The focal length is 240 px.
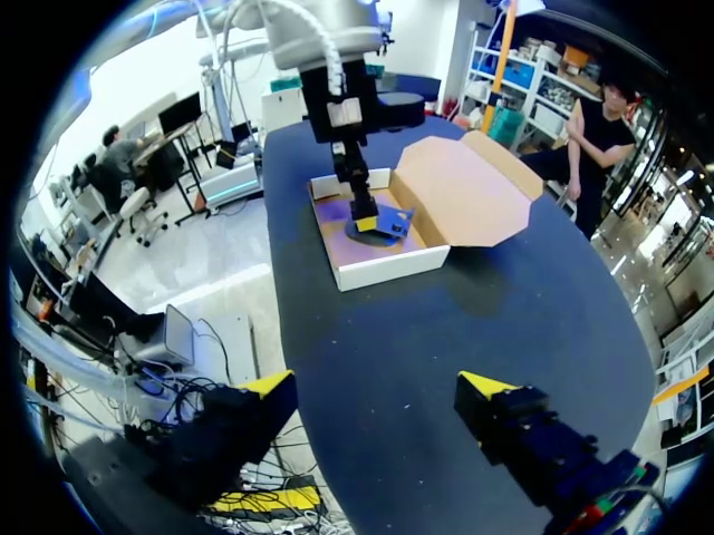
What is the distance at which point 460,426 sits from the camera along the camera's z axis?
20.0 cm

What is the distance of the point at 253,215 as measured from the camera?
1.461 meters

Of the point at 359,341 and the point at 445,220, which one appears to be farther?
the point at 445,220

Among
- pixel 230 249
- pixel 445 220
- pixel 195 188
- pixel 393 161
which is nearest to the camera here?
pixel 445 220

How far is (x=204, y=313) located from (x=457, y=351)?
128.5cm

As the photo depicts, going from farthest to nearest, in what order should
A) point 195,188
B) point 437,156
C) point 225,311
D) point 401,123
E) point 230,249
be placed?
point 195,188
point 230,249
point 225,311
point 437,156
point 401,123

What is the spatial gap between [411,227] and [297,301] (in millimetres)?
198

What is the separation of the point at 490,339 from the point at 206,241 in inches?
68.54

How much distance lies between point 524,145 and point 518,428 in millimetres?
3372

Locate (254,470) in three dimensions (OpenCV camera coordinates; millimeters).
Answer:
(-450, 703, 592)

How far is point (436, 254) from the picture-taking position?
0.917ft

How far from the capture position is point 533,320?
0.272m

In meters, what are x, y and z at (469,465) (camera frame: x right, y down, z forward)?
(0.100, 0.187, 0.175)

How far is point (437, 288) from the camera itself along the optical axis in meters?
0.291

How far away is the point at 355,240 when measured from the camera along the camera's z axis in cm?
32.5

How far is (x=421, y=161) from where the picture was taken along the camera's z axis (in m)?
0.351

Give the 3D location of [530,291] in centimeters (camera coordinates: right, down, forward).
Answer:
(24.0, 0.8, 29.9)

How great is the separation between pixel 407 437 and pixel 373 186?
1.246ft

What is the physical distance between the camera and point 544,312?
280 millimetres

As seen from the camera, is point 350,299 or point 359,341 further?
point 350,299

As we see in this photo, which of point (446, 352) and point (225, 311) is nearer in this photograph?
point (446, 352)

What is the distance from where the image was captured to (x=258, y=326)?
3.365ft

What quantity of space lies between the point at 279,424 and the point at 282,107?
306.8 centimetres
